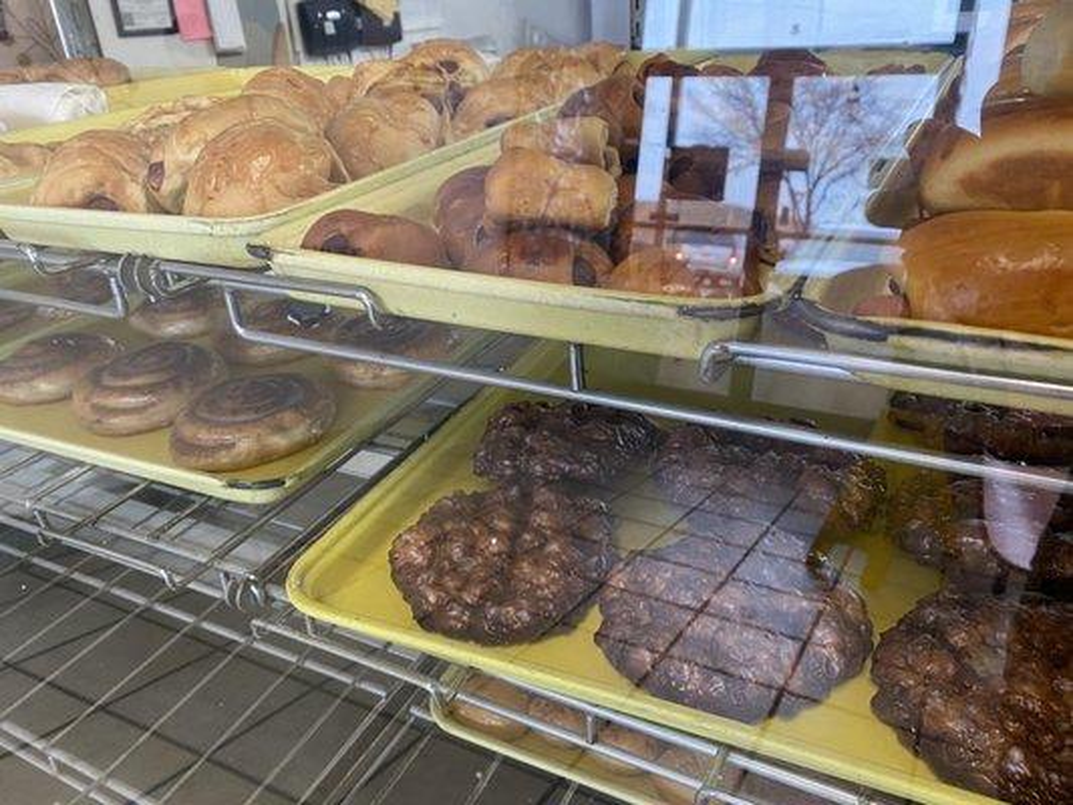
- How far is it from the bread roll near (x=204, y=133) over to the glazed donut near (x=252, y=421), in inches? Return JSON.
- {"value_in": 7.2}
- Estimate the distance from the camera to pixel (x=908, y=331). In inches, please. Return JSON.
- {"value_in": 22.4}
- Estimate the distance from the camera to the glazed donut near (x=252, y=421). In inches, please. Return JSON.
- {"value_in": 33.3}
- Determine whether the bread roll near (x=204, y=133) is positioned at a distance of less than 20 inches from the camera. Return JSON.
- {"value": false}
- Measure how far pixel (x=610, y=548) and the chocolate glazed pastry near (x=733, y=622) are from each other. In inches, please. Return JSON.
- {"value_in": 3.5}
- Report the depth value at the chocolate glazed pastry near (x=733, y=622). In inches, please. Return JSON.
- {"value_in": 27.4}
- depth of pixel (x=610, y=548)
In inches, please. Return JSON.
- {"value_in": 29.5}
